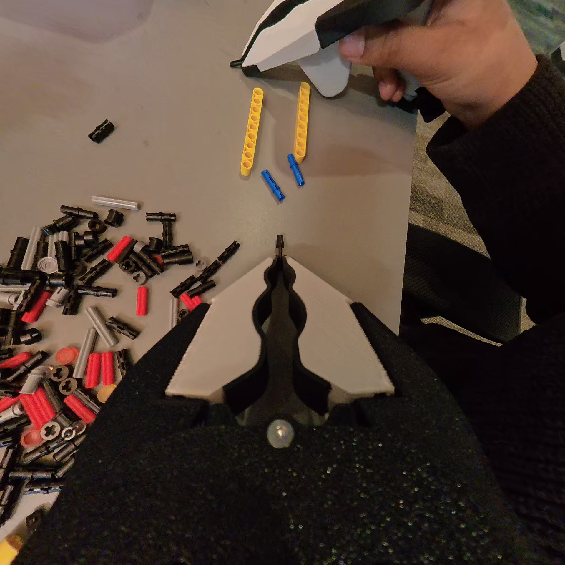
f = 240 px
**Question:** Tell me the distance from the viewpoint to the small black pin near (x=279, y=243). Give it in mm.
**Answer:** It's about 154 mm away.

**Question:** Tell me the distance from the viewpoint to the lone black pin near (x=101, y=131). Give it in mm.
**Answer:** It's about 144 mm away.

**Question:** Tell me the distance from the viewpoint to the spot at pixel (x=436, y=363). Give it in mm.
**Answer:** It's about 195 mm away.

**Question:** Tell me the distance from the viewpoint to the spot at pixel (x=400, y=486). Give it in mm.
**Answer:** It's about 44 mm away.

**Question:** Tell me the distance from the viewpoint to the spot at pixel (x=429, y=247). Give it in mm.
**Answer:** It's about 268 mm away.

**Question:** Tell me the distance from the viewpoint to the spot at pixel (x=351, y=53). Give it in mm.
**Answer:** It's about 157 mm away.

